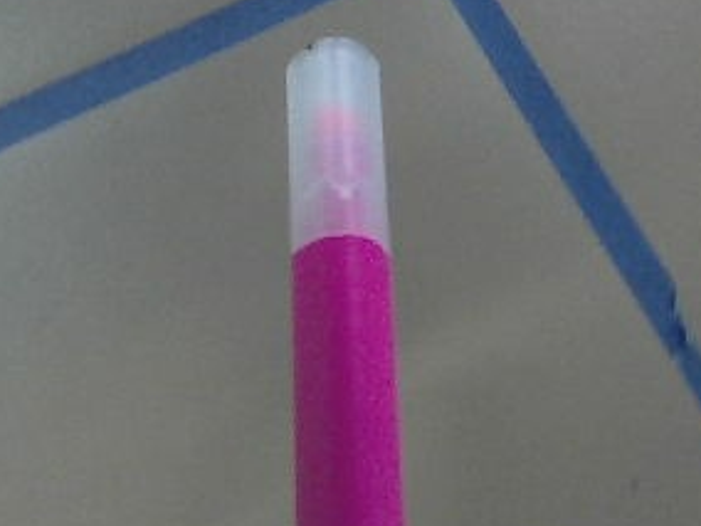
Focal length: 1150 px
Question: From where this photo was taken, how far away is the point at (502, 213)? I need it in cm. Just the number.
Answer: 26.5

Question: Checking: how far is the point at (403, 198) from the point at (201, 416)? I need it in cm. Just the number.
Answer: 6.8

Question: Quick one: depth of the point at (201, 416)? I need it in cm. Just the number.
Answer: 24.6

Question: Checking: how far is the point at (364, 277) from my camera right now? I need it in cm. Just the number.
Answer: 17.5

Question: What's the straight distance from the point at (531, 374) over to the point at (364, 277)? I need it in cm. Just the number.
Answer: 9.1

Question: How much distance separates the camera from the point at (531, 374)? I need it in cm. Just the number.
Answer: 25.5

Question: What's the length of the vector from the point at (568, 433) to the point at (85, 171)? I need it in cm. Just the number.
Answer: 12.3

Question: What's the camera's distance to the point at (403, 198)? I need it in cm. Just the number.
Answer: 26.4

